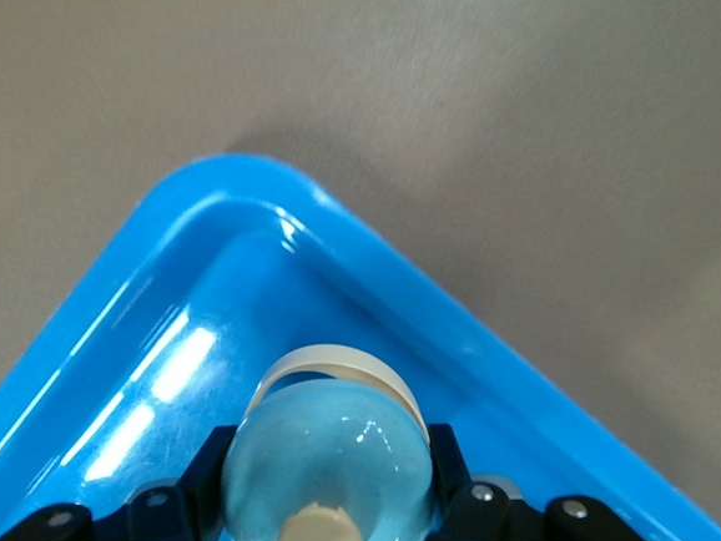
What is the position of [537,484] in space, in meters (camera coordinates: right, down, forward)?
(0.069, 0.084, 0.187)

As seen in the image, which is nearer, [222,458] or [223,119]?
[222,458]

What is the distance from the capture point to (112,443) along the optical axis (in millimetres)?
184

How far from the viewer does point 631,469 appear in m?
0.158

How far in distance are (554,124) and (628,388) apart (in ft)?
0.346

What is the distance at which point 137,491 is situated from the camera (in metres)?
0.188

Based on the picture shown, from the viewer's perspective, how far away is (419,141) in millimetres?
171

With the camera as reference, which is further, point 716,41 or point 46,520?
point 716,41

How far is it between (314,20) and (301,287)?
9.3 centimetres

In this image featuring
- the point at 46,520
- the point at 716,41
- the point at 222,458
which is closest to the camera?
the point at 46,520

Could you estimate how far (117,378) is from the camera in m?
0.177

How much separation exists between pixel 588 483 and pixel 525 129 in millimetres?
128

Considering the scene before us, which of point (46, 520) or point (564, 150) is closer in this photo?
point (46, 520)

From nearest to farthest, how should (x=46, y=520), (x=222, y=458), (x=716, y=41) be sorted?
(x=46, y=520)
(x=222, y=458)
(x=716, y=41)

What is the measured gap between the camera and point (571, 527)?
0.098 meters

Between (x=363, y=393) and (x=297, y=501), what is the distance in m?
0.030

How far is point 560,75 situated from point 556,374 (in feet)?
0.362

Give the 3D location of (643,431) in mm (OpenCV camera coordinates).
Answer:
(112, 64, 189)

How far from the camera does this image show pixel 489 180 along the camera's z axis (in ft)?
0.570

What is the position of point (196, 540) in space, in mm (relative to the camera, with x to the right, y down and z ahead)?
(-39, 64, 114)

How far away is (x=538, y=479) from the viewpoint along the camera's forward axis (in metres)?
0.187

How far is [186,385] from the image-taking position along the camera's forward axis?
0.593 feet

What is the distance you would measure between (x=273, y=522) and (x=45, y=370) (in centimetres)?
8.7
